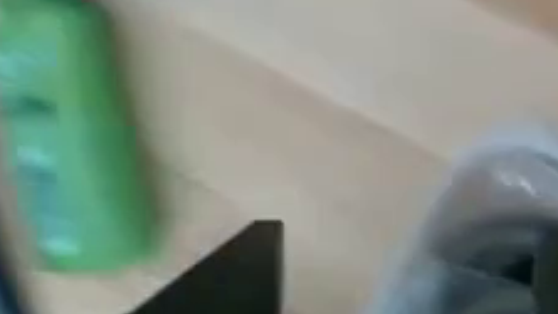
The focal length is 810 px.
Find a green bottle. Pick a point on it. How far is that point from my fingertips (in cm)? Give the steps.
Where the fingertips would meet: pixel (415, 263), depth ≈ 10.9 cm
Green bottle: pixel (50, 65), depth ≈ 22.9 cm
Ahead = object depth - fingertip depth = 22.9 - 10.9 = 12.0 cm
Right of the fingertips ≈ -9.2 cm
Down from the fingertips ≈ -3.6 cm
Total distance = √(ahead² + right² + down²) = √(12.0² + (-9.2)² + (-3.6)²) = 15.5 cm
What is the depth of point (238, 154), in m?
0.249
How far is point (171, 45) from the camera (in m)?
0.246
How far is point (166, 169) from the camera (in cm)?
25.5
